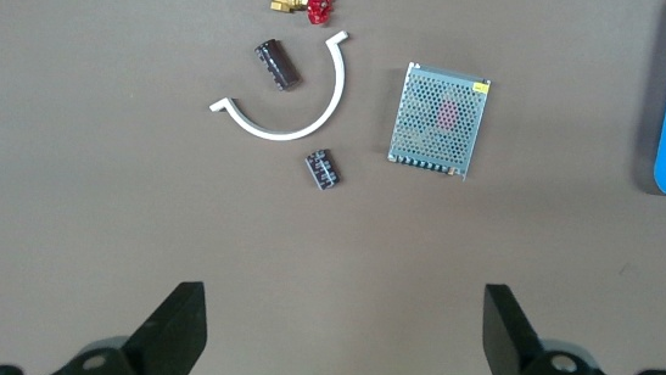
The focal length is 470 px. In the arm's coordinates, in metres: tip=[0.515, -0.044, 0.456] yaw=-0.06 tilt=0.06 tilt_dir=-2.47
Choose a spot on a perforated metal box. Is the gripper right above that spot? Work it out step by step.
Perforated metal box: pixel (441, 101)
Spot straight below the gripper: (381, 135)
Gap right in the picture ≈ 0.074 m
Gap up in the picture ≈ 0.046 m
Picture right, in the arm's axes = (cos(yaw), sin(yaw)) = (cos(-0.06), sin(-0.06)) = (0.998, -0.060)
Picture up, in the arm's axes = (-sin(yaw), cos(yaw)) = (0.060, 0.998)
Move = gap right × picture right + gap up × picture up = 0.074 × (0.998, -0.060) + 0.046 × (0.060, 0.998) = (0.077, 0.041) m
New position = tip + move = (0.515, -0.044) + (0.077, 0.041) = (0.592, -0.003) m
Length of the move = √(0.077² + 0.041²) = 0.087 m
Lined up (within 0.02 m)? 0.087 ≥ 0.02, so no
